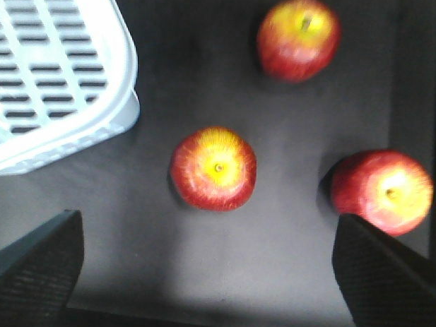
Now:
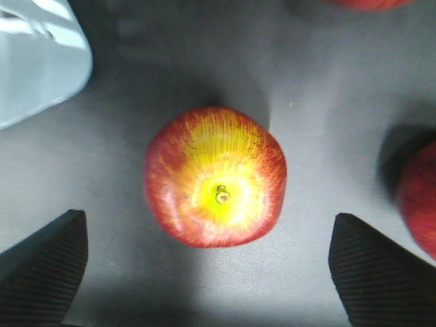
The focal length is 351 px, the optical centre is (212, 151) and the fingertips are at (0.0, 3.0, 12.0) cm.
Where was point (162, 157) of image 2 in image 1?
[185, 146]
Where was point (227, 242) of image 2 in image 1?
[221, 199]
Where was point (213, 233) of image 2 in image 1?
[213, 190]
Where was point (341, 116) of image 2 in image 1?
[291, 148]
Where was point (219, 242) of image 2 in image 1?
[216, 198]
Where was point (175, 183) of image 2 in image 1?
[192, 157]
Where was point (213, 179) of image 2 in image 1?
[214, 157]
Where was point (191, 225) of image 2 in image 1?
[200, 183]
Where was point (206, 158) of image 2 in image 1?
[210, 145]
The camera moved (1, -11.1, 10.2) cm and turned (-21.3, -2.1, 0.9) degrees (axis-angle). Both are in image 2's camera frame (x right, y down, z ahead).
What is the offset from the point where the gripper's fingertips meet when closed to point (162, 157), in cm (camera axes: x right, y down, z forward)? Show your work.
In image 1: (185, 146)
Lens distortion: small
Corrected for the turn = (185, 146) rotated by (21.3, 2.1, -0.9) degrees = (195, 9)
Disparity in y = 9 - 157 = -148 px
Pixels from centre = 9 - 151 = -142 px
Depth = (focal length * move down - pixels from centre * move ahead) / disparity = (351 * (-11.1) - (-142) * 10.2) / (-148) = (-3896.1 - (-1448.4)) / (-148) = -2447.7 / (-148) = 16.5 cm
Right of the camera = (x - centre x) * depth / focal length = (162 - 212) * 16.5 / 351 = -2.4 cm
Down from the camera = (y - centre y) * depth / focal length = (157 - 151) * 16.5 / 351 = 0.3 cm
Offset = (right, down, depth) - fingertips = (-2.4, 0.3, 16.5) - (0.0, 3.0, 12.0) = (-2.4, -2.7, 4.5) cm
Is that point where the fingertips would close? no
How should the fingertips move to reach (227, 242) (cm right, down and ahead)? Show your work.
In image 1: (221, 199)
Lens distortion: small
Corrected for the turn = (221, 199) rotated by (21.3, 2.1, -0.9) degrees = (234, 66)
Disparity in y = 66 - 242 = -176 px
Pixels from centre = 66 - 151 = -85 px
Depth = (focal length * move down - pixels from centre * move ahead) / disparity = (351 * (-11.1) - (-85) * 10.2) / (-176) = (-3896.1 - (-867)) / (-176) = -3029.1 / (-176) = 17.2 cm
Right of the camera = (x - centre x) * depth / focal length = (227 - 212) * 17.2 / 351 = 0.7 cm
Down from the camera = (y - centre y) * depth / focal length = (242 - 151) * 17.2 / 351 = 4.5 cm
Offset = (right, down, depth) - fingertips = (0.7, 4.5, 17.2) - (0.0, 3.0, 12.0) = (0.7, 1.5, 5.2) cm
Is that point where the fingertips would close? no
